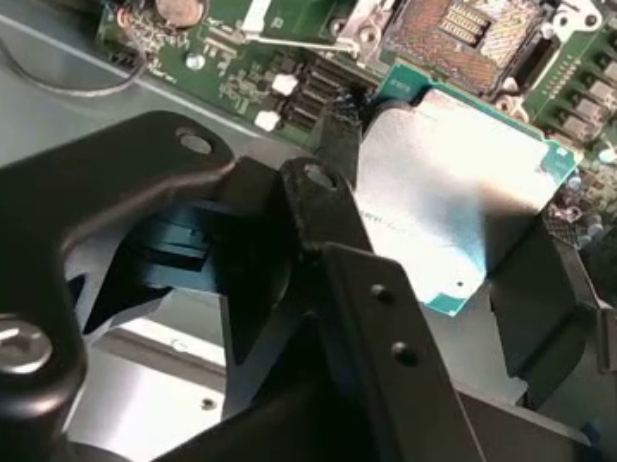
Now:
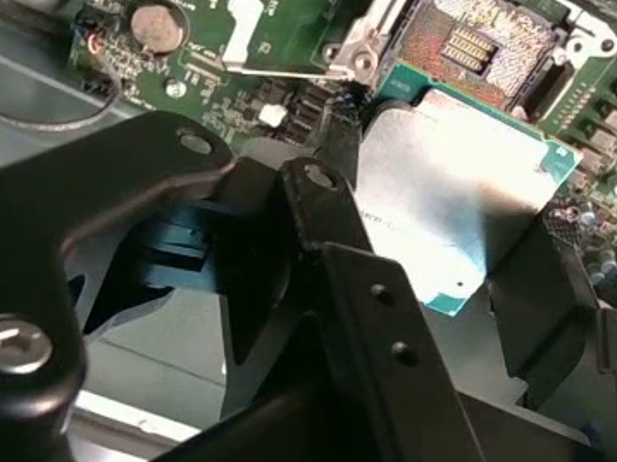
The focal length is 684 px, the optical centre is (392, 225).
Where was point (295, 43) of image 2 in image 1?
[305, 18]
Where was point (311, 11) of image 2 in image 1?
out of view
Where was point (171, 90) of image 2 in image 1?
[191, 62]
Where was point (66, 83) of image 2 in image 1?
[95, 56]
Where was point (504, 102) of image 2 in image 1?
[496, 74]
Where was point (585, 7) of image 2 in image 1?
out of view
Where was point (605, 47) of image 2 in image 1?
[589, 22]
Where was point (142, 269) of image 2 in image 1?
on the gripper
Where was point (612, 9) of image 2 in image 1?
out of view
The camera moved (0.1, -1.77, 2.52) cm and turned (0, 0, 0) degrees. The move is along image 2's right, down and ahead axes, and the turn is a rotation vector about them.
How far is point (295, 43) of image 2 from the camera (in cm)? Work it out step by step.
Same point in image 1: (305, 18)
Lens distortion: small
With the camera's turn undone = (305, 18) rotated by (0, 0, 0) degrees = (305, 18)
Parallax in y = 18 - 43 = -25 px
Pixels from centre = 18 - 225 = -207 px
Depth = (focal length · move down - pixels from centre · move ahead) / parallax = (684 · (-1.77) - (-207) · 2.52) / (-25) = (-1210.68 - (-521.64)) / (-25) = -689.04 / (-25) = 27.6 cm
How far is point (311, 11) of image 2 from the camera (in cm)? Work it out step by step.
Same point in image 1: out of view, so can't triangulate
Depth by eye ≈ 26.7 cm
